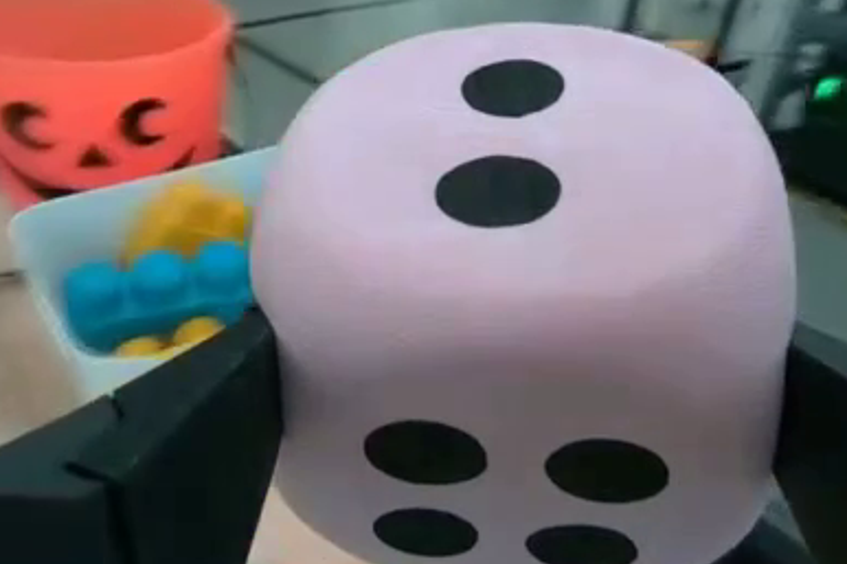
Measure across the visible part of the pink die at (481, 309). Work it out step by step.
Physical size ≈ 7.0 cm
Edge pixels: (264, 309), (793, 309)
Size in the image = 793 − 264 = 529 px
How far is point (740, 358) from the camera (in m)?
0.087
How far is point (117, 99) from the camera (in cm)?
42.8
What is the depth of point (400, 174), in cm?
9.6
